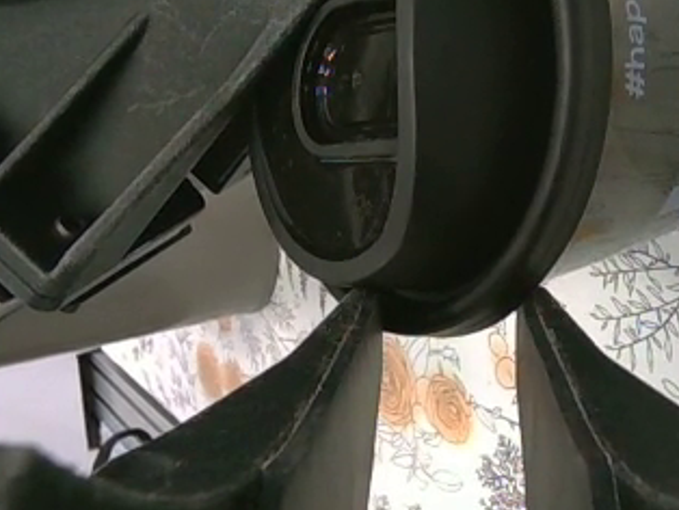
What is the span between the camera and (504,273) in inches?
5.04

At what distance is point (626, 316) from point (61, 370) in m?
0.677

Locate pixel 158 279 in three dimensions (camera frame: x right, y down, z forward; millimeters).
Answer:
(-81, 11, 406)

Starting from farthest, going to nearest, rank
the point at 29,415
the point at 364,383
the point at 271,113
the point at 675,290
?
the point at 29,415, the point at 675,290, the point at 271,113, the point at 364,383

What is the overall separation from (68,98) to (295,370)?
0.087 metres

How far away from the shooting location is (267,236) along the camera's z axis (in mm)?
426

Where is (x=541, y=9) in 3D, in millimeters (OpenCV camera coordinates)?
(30, -37, 122)

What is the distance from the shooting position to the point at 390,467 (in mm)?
370

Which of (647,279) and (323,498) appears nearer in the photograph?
(323,498)

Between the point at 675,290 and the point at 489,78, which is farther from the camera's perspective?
the point at 675,290

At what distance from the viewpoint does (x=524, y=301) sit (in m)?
0.132

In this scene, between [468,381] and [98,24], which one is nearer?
[98,24]

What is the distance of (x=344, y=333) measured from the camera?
119mm

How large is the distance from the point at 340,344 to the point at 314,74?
60 millimetres

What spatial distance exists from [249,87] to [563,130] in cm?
6.8

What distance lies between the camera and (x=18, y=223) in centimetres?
17.3

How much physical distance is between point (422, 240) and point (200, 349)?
1.462 feet

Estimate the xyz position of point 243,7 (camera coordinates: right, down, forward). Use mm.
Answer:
(-17, -45, 154)

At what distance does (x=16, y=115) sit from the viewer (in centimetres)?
17.6

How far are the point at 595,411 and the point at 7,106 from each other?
13.5cm

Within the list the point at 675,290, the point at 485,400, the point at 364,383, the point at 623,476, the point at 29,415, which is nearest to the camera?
the point at 623,476

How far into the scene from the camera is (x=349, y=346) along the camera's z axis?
11.4cm

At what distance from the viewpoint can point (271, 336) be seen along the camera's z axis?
0.457 m
